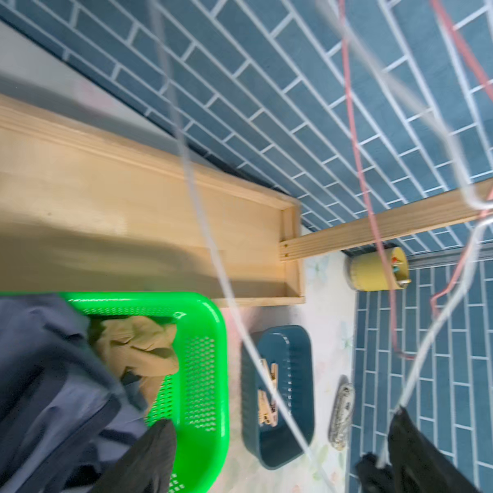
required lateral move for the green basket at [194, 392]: left
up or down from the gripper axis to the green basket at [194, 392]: down
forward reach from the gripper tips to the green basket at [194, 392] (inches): 9.7
